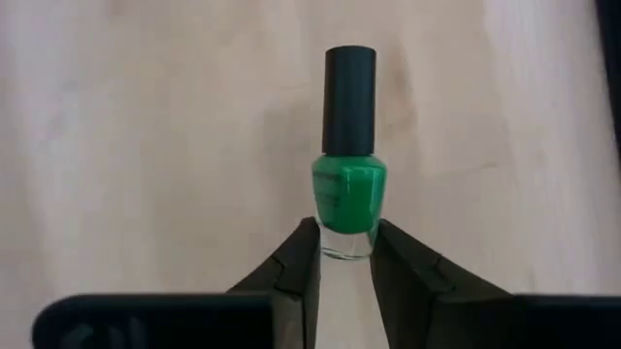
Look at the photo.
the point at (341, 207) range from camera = 0.082 m.
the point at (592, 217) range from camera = 0.158 m.
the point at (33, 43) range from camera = 0.139 m.
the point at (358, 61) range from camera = 0.083 m.
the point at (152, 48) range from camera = 0.143 m.
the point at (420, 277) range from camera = 0.064 m.
